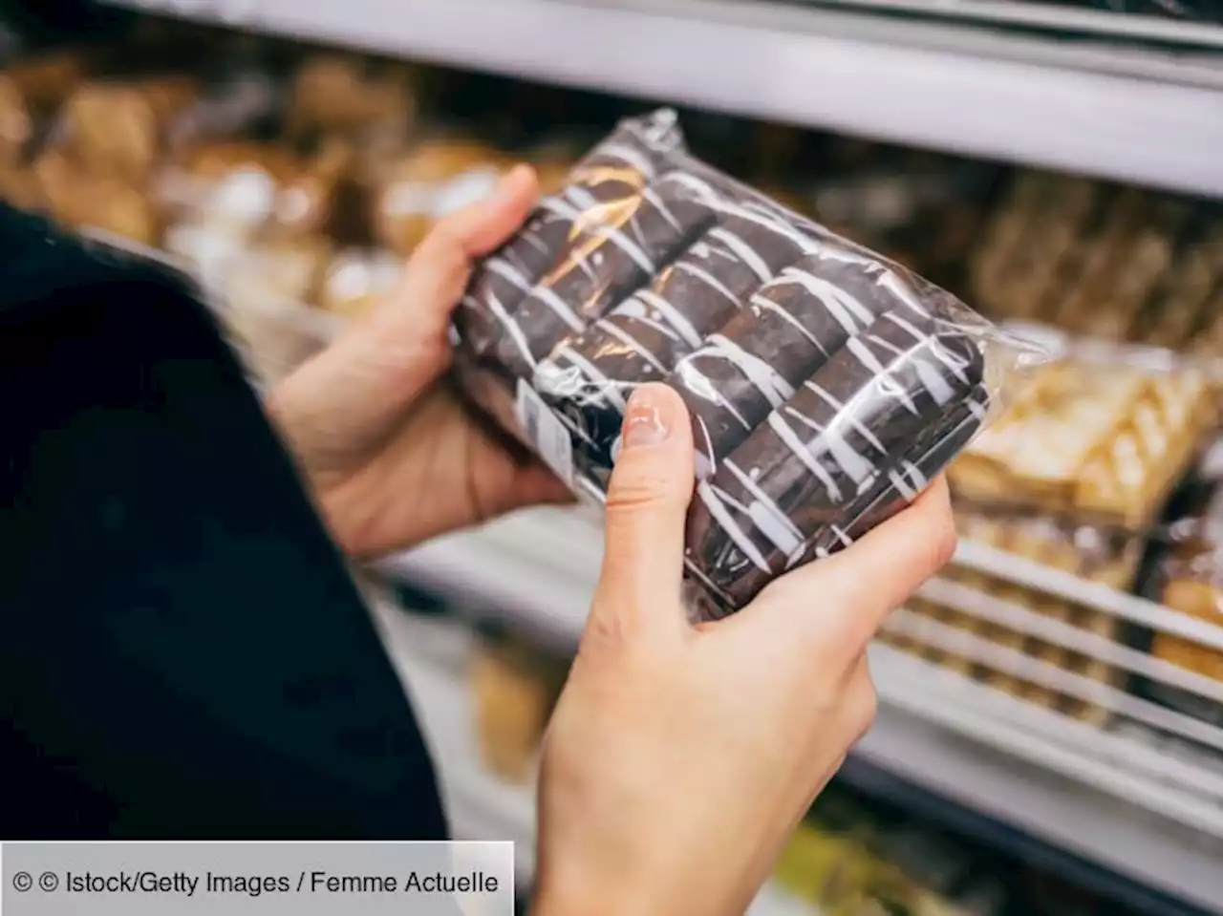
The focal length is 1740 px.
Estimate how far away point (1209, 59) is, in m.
0.502
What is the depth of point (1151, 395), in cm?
58.3
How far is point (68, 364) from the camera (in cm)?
39.3
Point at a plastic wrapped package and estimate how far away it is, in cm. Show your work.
Position in the image: (734, 346)
Edges: (489, 258), (954, 454)
Span in the image = sqrt((954 - 489)^2 + (454 - 258)^2) = 505 px
Real span ≈ 14.0 cm
Distance = focal length * real span / span in the image = 1740 * 14.0 / 505 = 48.2 cm
